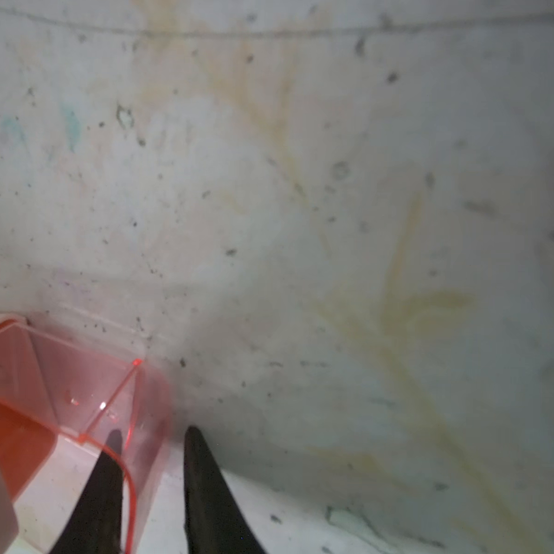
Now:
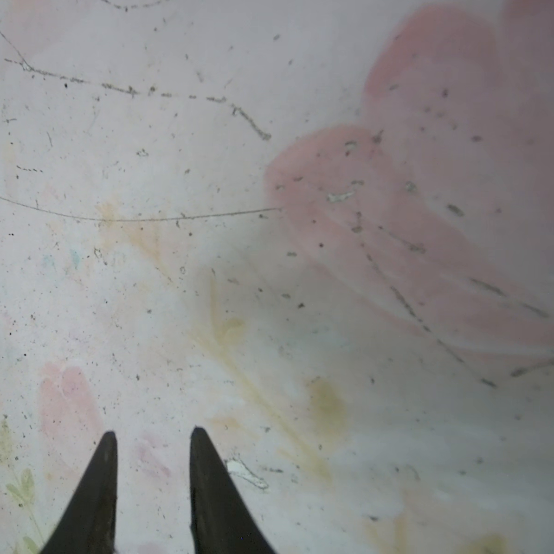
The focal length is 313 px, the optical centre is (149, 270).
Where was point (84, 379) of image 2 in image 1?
[78, 348]
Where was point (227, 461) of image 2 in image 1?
[331, 510]
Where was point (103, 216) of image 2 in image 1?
[147, 25]
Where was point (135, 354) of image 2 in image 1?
[183, 325]
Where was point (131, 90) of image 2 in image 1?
out of view
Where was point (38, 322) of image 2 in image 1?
out of view
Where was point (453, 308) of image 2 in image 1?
out of view
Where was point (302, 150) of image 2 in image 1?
out of view
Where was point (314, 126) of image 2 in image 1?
out of view
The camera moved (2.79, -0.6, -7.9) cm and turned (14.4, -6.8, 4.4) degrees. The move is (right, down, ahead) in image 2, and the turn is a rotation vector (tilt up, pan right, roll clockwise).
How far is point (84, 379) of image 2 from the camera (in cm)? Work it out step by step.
Match in image 1: (78, 348)
Lens distortion: small, but non-square pixels can throw off triangulation
Estimated depth ≈ 17.6 cm
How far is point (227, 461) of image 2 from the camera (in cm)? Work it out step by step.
Match in image 1: (331, 510)
Lens distortion: small, but non-square pixels can throw off triangulation
Estimated depth ≈ 13.9 cm
